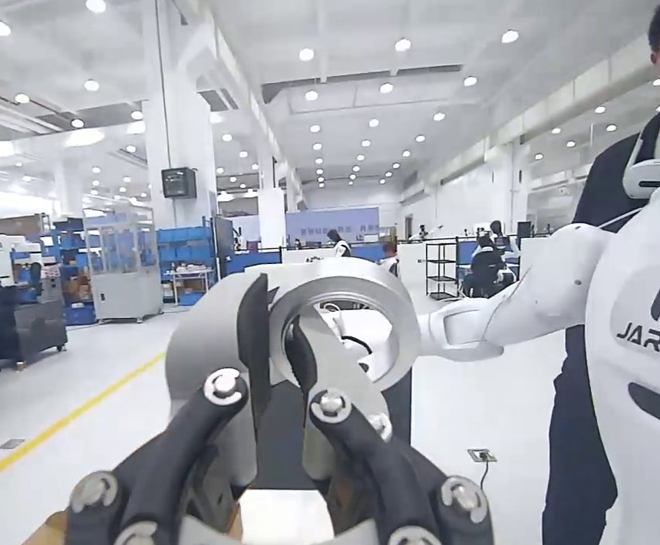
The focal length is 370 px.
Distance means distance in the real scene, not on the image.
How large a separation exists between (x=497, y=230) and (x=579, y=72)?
10.369ft

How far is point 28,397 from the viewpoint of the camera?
272.6 cm

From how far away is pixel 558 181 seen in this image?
25.261 ft

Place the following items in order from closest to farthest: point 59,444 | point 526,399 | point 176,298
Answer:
point 59,444 < point 526,399 < point 176,298

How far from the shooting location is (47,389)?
9.525 feet

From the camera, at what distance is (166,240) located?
6.041 metres

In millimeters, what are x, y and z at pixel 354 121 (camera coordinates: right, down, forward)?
(517, -3227, 8336)

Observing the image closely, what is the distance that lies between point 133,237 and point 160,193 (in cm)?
97.6

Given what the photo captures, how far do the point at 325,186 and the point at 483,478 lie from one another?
291.30 inches

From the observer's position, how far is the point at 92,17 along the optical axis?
4979 mm

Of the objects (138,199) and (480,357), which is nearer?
(480,357)

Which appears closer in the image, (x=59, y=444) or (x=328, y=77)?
(x=59, y=444)

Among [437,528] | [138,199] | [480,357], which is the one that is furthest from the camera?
[138,199]

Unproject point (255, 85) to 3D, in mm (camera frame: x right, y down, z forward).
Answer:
(-1468, -3663, 7372)

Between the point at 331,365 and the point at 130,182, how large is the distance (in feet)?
28.673

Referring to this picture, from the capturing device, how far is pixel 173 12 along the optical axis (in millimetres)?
5059

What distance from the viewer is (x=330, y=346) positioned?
11.2cm

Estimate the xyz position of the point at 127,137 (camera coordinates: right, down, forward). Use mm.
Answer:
(-4126, -2801, 7220)

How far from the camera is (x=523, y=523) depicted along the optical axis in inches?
60.76

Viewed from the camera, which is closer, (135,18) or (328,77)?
(135,18)

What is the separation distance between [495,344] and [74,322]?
22.898ft

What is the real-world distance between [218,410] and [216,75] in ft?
23.811

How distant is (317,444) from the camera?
8.5 centimetres
